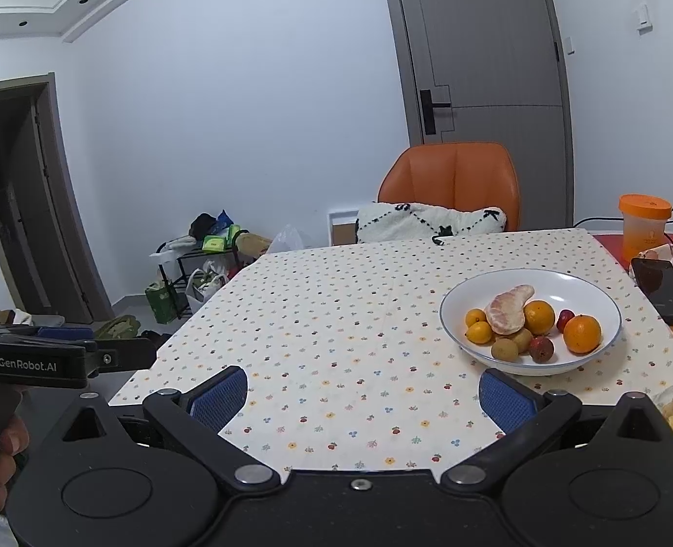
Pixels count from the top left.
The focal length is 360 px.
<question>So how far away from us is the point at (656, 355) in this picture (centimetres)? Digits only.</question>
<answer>26.5</answer>
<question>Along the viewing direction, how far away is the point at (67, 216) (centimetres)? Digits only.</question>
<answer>222.3</answer>
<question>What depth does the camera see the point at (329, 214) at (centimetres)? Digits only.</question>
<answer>202.1</answer>
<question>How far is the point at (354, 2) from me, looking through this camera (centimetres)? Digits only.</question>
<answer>151.0</answer>
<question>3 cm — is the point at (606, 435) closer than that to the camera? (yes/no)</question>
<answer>no</answer>
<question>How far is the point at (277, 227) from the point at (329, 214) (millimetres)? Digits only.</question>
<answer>330</answer>
